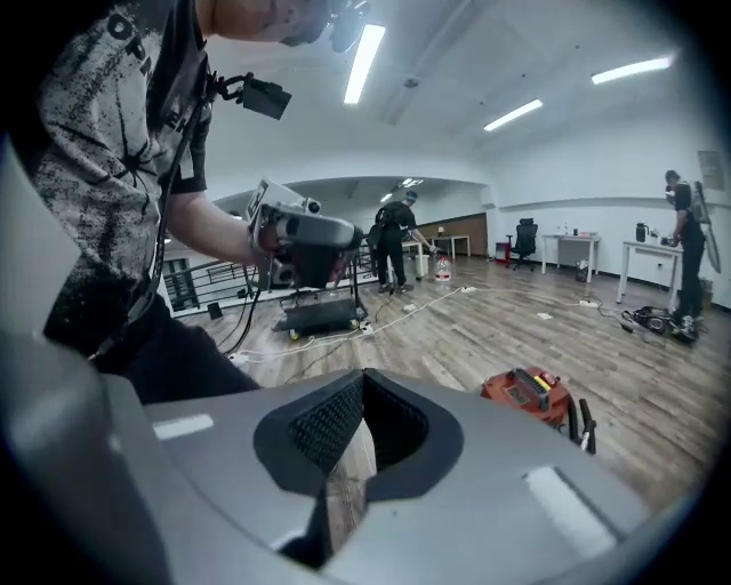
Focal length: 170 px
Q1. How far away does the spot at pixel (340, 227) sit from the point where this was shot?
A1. 158 millimeters

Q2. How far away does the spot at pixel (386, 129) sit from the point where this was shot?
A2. 2696 millimeters

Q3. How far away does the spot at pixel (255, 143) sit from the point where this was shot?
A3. 2315 millimeters

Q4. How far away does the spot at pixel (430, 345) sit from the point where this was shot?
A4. 1262 millimeters

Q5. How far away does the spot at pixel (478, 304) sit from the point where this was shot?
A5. 1947 millimeters

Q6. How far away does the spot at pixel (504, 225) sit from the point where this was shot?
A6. 3735 millimeters

